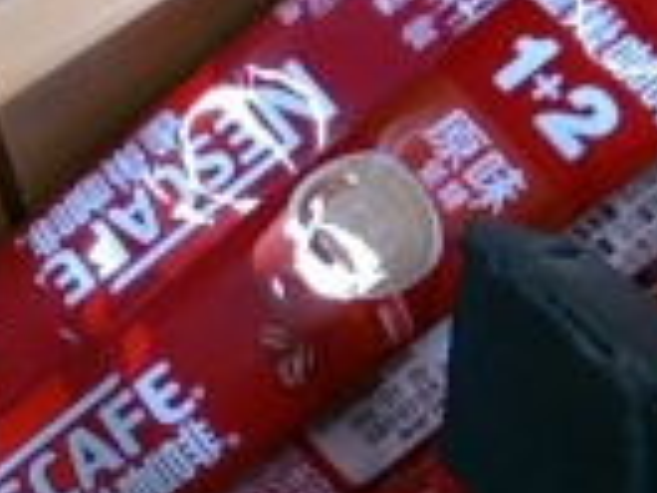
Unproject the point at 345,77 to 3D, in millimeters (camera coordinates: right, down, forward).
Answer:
(1, -19, 125)

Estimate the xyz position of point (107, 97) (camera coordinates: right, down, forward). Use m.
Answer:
(-0.026, -0.017, 0.124)

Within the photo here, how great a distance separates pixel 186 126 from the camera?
0.126 meters

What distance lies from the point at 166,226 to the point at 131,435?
25mm

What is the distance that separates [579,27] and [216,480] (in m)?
0.062

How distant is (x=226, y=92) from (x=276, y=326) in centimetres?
3.1

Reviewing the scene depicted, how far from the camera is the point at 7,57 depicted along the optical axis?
11.1cm

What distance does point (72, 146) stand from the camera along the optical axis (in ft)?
0.419

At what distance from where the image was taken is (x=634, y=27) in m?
0.123

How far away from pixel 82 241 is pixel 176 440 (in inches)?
1.07

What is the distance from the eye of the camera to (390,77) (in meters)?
0.124

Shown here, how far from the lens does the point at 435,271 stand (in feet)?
0.371

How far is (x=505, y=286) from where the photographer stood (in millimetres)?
86

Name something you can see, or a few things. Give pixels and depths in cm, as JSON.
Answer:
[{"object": "top sachet", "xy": [455, 102], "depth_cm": 12.0}]

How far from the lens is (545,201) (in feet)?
0.386
